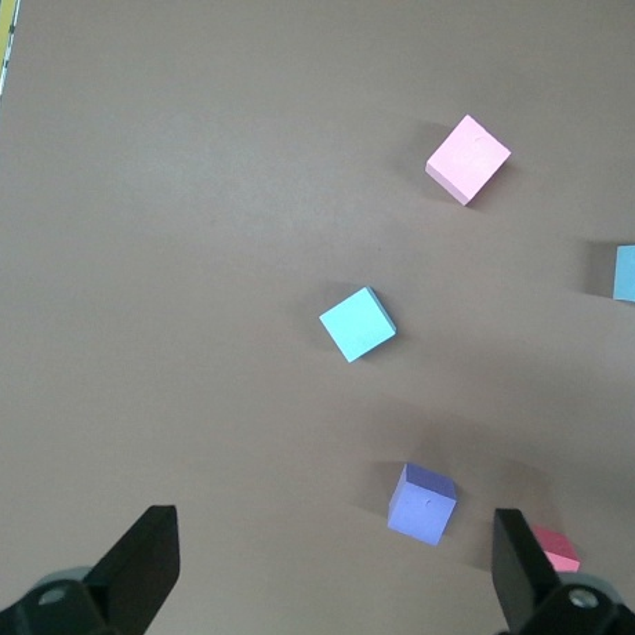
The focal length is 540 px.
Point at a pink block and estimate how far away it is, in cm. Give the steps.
Position in the image: (467, 159)
Edges: (443, 186), (489, 134)
Apparent span = √((489 − 443)² + (186 − 134)²) = 69 px
Physical span ≈ 6.8 cm
Distance from the camera = focal length × physical span / apparent span = 540 × 6.8 / 69 = 53.2 cm
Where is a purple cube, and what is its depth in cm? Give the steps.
Position in the image: (424, 500)
Edges: (410, 535), (434, 473)
Apparent span = √((434 − 410)² + (535 − 473)²) = 66 px
Physical span ≈ 7.5 cm
Distance from the camera = focal length × physical span / apparent span = 540 × 7.5 / 66 = 61.4 cm
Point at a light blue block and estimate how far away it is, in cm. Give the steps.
Position in the image: (356, 323)
Edges: (334, 340), (383, 308)
Apparent span = √((383 − 334)² + (340 − 308)²) = 59 px
Physical span ≈ 6.3 cm
Distance from the camera = focal length × physical span / apparent span = 540 × 6.3 / 59 = 57.7 cm
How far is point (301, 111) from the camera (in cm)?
61.2
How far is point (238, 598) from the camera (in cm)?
69.3
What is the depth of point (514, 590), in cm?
12.9
